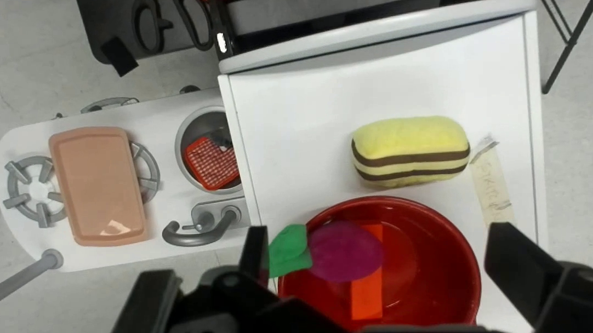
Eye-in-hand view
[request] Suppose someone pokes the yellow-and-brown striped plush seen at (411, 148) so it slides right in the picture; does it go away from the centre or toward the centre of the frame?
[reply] away from the centre
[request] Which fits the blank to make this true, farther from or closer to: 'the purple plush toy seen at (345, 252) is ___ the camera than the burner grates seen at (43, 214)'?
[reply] closer to
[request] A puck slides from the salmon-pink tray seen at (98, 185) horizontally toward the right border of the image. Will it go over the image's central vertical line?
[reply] yes
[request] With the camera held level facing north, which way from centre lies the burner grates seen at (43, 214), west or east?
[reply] west
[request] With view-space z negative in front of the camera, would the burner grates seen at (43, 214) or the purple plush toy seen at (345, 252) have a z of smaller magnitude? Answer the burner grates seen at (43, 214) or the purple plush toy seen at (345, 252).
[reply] the purple plush toy
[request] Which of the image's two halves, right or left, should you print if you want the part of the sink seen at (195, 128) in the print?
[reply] left
